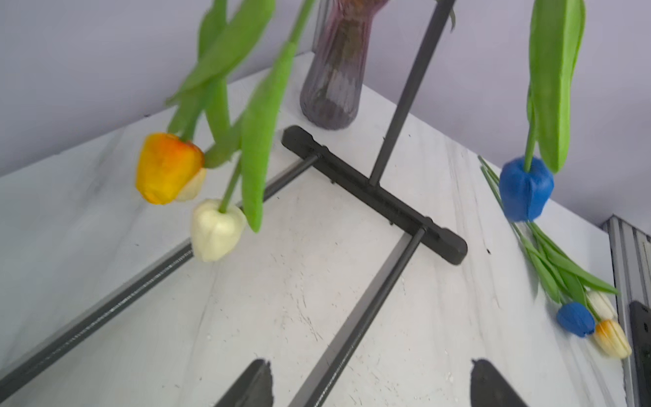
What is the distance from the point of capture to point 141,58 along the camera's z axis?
47.4 cm

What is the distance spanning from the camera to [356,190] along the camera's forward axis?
47.9 centimetres

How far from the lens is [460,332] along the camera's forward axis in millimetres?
379

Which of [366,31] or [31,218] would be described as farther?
[366,31]

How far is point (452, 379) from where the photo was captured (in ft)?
1.123

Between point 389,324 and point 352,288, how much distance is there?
57 millimetres

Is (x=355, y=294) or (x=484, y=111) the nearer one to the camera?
(x=355, y=294)

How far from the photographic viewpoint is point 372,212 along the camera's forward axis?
0.472m

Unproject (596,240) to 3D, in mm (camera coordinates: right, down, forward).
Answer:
(499, 64, 542)

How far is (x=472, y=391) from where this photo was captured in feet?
0.301

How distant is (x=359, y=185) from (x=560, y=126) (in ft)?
1.086

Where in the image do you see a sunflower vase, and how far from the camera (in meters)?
(342,53), 0.497 meters

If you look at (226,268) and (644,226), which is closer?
(226,268)

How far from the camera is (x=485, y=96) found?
0.626m

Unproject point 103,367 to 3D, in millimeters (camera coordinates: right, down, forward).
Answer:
(-175, 124, 304)

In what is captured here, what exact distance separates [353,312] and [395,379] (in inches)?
2.99

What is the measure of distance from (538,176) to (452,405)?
9.64 inches

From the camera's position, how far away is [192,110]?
0.228 meters
